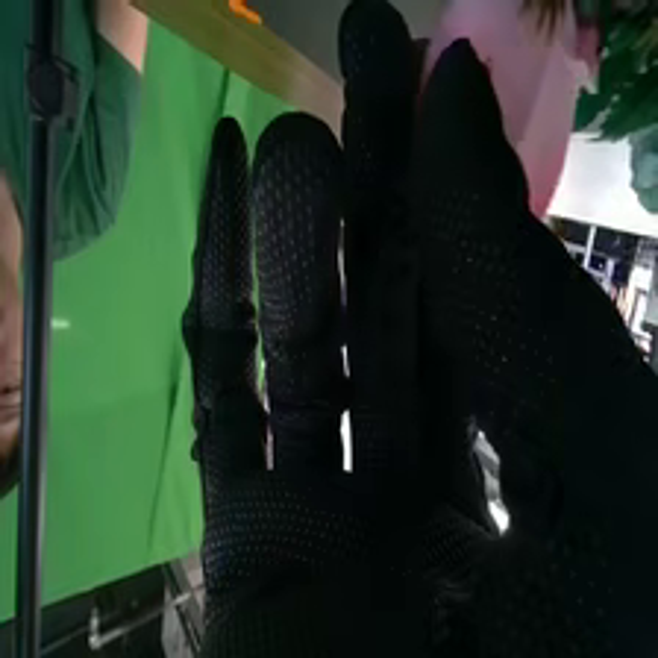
(1) Next, the distance between the surface at (30, 298) and the surface at (30, 430).
Solution: 6.5 cm
(2) Has the surface at (30, 430) got more than 65 cm of space between it and the camera?
Solution: no
(3) camera to the surface at (30, 298) distance pls
Solution: 27.3 cm
